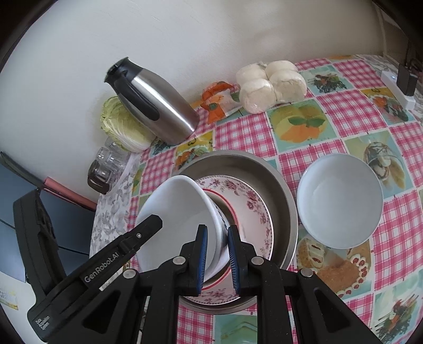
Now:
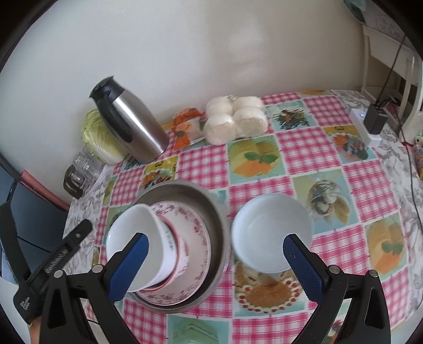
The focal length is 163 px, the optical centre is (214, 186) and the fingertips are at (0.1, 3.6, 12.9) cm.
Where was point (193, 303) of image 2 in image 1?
[252, 300]
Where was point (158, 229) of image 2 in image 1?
[208, 206]
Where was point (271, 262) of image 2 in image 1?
[342, 233]
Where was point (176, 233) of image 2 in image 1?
[228, 212]
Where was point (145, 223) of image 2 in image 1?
[189, 200]
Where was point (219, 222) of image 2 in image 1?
[281, 191]
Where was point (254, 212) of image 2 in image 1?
[318, 176]
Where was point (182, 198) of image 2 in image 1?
[227, 171]
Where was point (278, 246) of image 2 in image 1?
[347, 215]
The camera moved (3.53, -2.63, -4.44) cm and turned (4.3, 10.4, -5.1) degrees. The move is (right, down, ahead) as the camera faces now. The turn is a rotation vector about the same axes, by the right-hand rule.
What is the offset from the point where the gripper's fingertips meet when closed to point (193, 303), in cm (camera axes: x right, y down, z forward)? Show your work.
Same point in image 1: (252, 300)
Lens distortion: too large to triangulate
Estimated depth ≈ 18.0 cm
Right of the camera ≈ -2.8 cm
Down from the camera ≈ 16.1 cm
Offset = (right, down, depth) − fingertips = (-2.8, 16.1, 18.0) − (0.1, 3.6, 12.9) = (-2.9, 12.5, 5.1) cm
Would closing now pinch that exact spot? no
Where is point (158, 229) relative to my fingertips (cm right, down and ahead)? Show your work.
Same point in image 1: (208, 206)
Lens distortion: too large to triangulate
Estimated depth ≈ 17.2 cm
Right of the camera ≈ -6.4 cm
Down from the camera ≈ 4.8 cm
Offset = (right, down, depth) − fingertips = (-6.4, 4.8, 17.2) − (0.1, 3.6, 12.9) = (-6.5, 1.2, 4.3) cm
Would closing now pinch that exact spot? no
